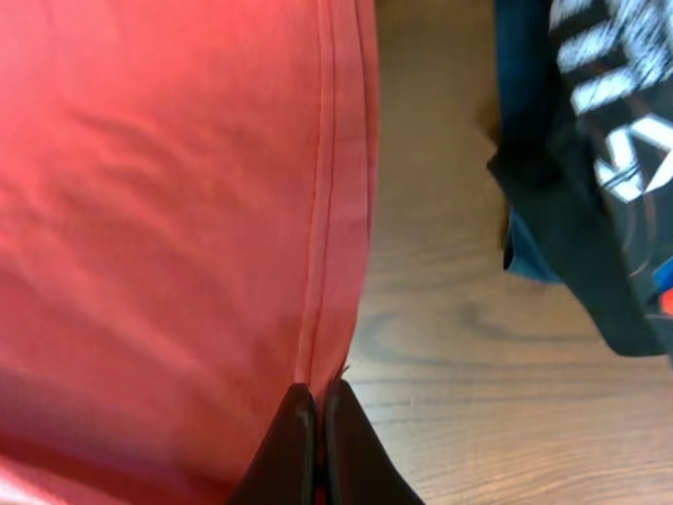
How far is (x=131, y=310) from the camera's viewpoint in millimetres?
211

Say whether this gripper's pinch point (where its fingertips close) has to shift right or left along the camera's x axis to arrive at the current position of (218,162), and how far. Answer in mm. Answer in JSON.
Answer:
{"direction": "left", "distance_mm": 54}

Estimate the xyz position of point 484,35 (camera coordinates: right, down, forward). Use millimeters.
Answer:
(86, -127, 269)

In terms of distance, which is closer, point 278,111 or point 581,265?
point 278,111

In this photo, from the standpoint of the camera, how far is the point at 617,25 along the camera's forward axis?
190 millimetres

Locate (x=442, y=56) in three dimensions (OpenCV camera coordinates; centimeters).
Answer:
(6.2, -11.6, 27.0)

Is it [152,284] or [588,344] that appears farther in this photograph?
[588,344]

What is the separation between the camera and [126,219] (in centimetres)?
21.6

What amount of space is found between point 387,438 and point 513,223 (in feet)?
0.613

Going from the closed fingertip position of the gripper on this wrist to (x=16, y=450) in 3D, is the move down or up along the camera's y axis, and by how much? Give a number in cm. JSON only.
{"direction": "down", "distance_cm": 5.9}

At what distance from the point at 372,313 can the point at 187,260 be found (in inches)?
5.71

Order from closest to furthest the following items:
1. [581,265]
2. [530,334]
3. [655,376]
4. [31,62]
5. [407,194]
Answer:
[31,62] → [581,265] → [407,194] → [530,334] → [655,376]

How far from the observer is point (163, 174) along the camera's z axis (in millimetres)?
218

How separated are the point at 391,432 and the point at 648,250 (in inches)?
8.58

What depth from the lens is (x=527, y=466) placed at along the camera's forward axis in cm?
37.3

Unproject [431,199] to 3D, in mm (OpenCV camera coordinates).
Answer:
(61, -34, 296)

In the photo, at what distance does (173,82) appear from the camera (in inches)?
8.50

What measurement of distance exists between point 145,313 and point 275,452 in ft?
0.551

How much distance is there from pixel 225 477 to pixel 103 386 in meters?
0.071

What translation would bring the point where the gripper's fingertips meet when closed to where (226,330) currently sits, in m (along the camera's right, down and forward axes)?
(-0.047, 0.002, 0.114)

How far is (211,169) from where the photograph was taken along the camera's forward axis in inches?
8.65

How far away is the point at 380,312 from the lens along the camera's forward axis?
0.317 meters

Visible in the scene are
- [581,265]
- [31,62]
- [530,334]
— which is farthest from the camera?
[530,334]

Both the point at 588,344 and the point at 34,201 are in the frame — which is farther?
the point at 588,344

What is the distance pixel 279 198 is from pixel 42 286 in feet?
0.399

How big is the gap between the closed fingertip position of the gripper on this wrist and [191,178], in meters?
0.157

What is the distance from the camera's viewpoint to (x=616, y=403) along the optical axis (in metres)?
0.362
